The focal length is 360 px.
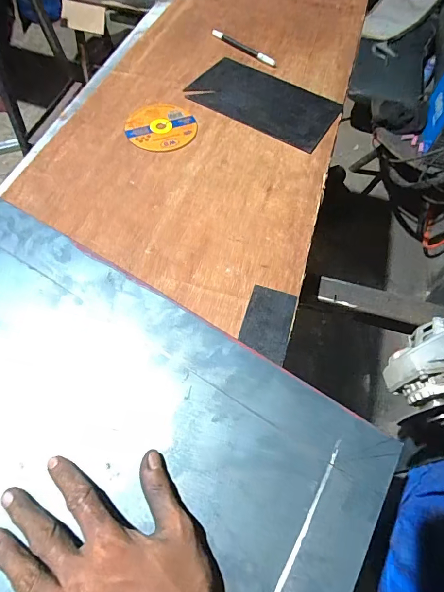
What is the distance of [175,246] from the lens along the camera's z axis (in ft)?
1.393

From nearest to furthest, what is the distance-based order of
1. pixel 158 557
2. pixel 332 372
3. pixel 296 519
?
pixel 158 557, pixel 296 519, pixel 332 372

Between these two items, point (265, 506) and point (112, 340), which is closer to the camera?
point (265, 506)

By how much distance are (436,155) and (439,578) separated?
137.3 cm

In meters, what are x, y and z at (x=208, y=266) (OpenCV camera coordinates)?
(-0.015, -0.035, 0.413)

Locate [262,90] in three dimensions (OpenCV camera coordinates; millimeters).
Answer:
(68, -342, 584)

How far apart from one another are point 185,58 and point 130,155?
0.853ft

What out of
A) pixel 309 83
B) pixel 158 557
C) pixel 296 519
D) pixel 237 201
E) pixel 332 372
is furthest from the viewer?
pixel 332 372

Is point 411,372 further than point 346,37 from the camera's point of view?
No

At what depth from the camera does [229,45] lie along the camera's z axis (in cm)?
64.4

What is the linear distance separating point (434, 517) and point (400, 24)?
2799mm

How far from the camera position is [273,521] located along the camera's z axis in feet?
0.960

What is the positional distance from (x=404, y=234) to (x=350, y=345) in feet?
2.481

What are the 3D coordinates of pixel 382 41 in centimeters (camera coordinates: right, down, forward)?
(94.3, -149.7, 203.5)

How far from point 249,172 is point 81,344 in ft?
1.017

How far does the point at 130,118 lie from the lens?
1.723 ft

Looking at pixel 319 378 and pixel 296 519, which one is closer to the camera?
pixel 296 519

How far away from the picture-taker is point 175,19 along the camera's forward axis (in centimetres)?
69.7

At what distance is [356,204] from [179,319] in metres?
1.667

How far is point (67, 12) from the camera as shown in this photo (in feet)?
5.759

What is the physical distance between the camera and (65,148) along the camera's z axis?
495mm

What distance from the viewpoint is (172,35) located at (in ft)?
2.153

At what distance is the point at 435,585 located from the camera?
33.3 centimetres
